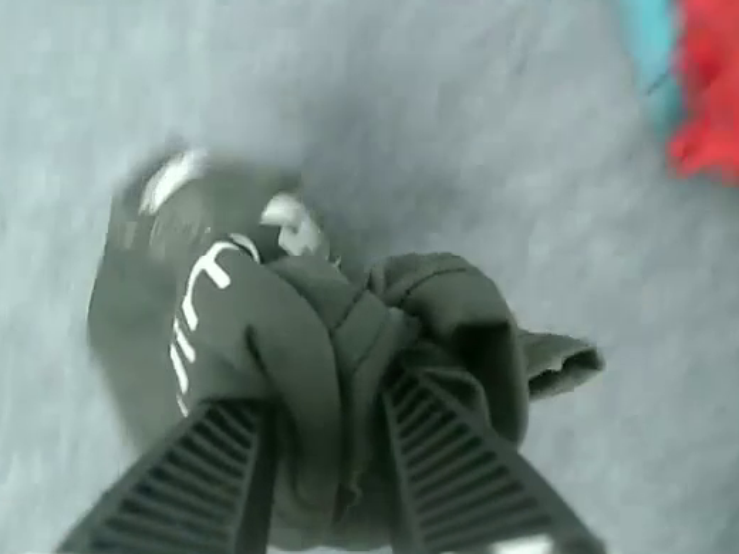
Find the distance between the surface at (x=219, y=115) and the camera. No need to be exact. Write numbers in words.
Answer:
twenty-seven centimetres
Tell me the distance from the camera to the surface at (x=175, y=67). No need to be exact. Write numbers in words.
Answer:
twenty-seven centimetres
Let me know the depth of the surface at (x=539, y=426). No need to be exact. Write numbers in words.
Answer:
twenty-eight centimetres
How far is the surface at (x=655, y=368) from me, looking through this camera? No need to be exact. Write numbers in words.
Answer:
twenty-eight centimetres
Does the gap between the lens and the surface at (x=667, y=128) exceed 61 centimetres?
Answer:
no
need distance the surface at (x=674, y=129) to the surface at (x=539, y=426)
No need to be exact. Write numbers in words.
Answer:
fourteen centimetres
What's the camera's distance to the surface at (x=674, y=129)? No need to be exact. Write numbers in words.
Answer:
twenty-seven centimetres
